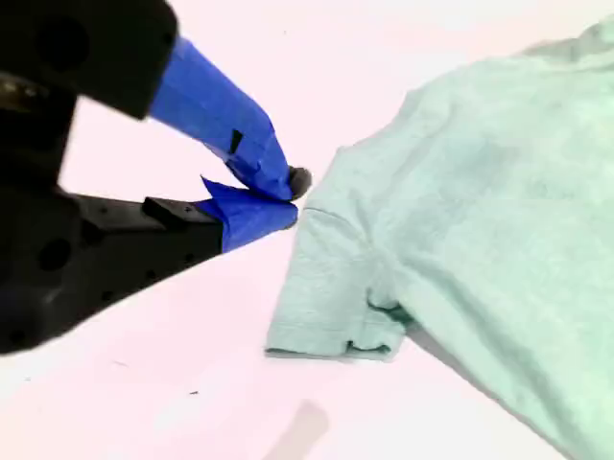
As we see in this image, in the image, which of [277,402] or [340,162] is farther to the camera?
[340,162]

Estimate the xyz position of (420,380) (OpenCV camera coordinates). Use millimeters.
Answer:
(43, 56, 145)

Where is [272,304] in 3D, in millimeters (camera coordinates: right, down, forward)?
(-19, 35, 191)

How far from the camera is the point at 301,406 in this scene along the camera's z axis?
0.515 feet

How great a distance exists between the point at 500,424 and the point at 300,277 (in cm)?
10.4

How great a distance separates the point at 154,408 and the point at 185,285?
0.07m

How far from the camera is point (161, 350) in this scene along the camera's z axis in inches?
7.97

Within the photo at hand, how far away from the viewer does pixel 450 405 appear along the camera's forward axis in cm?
13.7

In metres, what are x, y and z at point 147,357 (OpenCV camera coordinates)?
(-0.088, 0.067, 0.203)

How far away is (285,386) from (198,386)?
0.05m

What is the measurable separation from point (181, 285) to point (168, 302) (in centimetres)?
1.2

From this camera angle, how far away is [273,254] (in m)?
0.21

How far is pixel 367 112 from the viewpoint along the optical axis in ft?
0.81

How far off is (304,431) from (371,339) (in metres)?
0.05

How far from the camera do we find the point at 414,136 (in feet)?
0.69

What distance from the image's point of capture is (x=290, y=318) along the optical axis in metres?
0.18

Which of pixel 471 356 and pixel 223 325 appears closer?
pixel 471 356

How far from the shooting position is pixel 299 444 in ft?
0.48

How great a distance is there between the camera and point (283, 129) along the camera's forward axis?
0.27 m

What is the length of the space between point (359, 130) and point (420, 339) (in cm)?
13.9

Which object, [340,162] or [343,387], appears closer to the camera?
[343,387]
